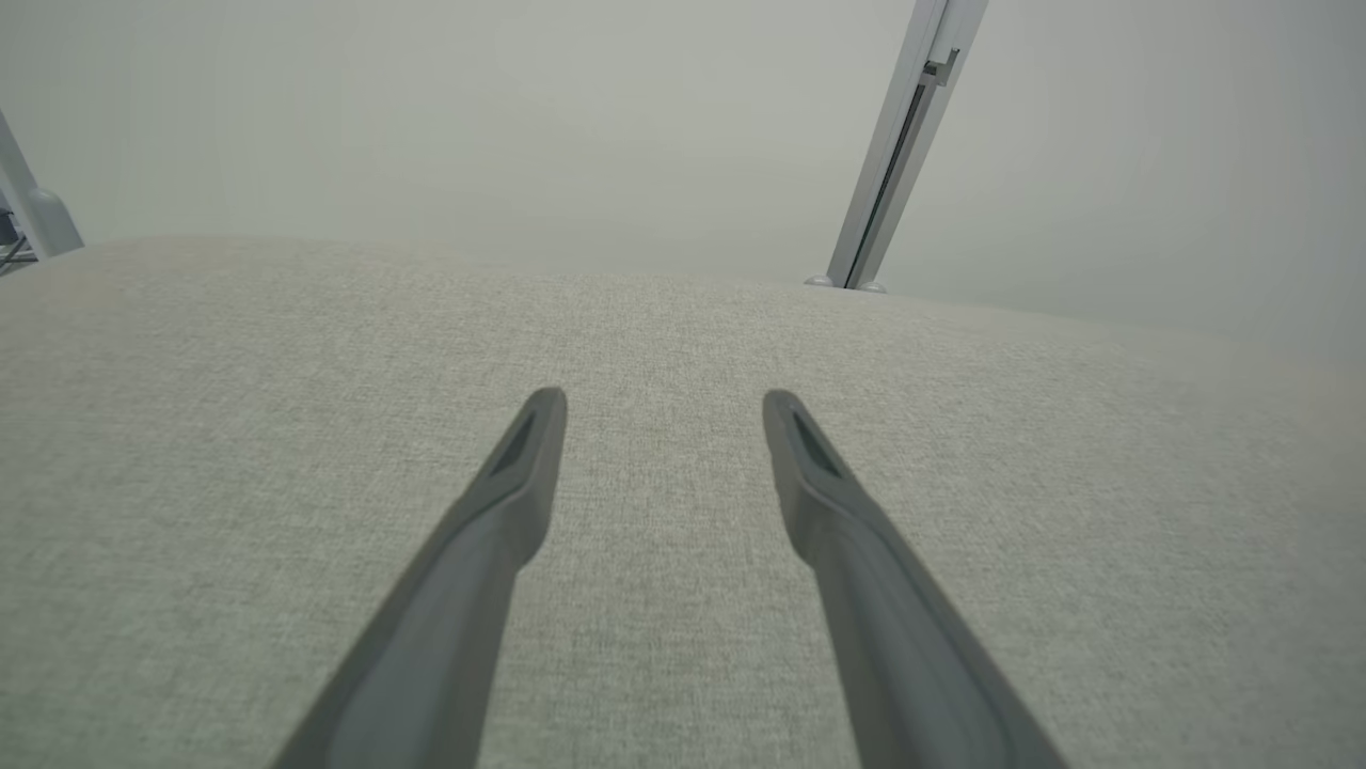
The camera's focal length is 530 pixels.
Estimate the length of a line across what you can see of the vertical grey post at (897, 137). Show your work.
Physical size ≈ 6.3 cm
Edges: (875, 129), (927, 149)
Apparent size = sqrt((927 - 875)^2 + (149 - 129)^2) = 56 px
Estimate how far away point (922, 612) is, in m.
0.062
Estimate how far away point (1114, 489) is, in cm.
20.6
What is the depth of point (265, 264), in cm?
29.4
